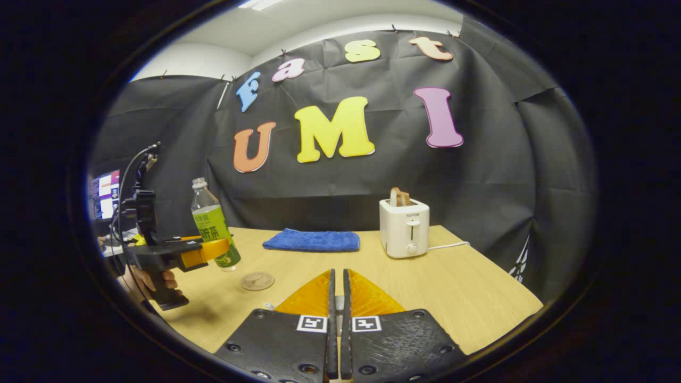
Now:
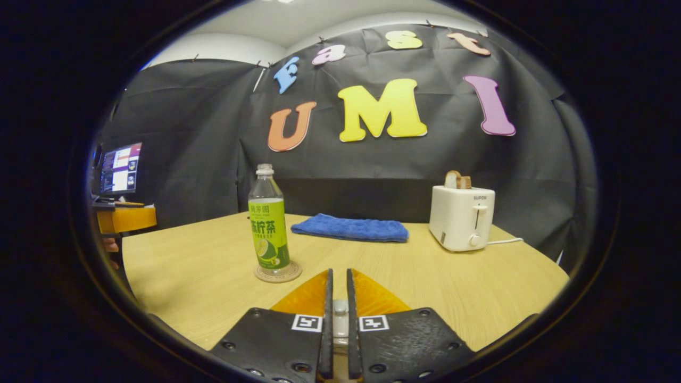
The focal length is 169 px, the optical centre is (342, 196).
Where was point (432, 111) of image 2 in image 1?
[380, 129]
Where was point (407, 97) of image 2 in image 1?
[357, 116]
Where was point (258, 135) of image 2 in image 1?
[224, 156]
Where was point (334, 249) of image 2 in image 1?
[298, 261]
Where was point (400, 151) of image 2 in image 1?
[351, 169]
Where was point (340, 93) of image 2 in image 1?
[297, 114]
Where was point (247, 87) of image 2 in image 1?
[211, 104]
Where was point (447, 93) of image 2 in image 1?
[397, 108]
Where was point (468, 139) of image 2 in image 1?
[413, 154]
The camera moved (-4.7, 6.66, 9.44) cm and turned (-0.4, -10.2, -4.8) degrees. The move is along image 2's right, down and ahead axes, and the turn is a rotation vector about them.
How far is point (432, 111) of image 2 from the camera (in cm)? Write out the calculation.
Match in image 1: (380, 129)
Lens distortion: too large to triangulate
Depth ≈ 49.2 cm
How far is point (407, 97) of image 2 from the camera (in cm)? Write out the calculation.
Match in image 1: (357, 116)
Lens distortion: too large to triangulate
Depth ≈ 53.0 cm
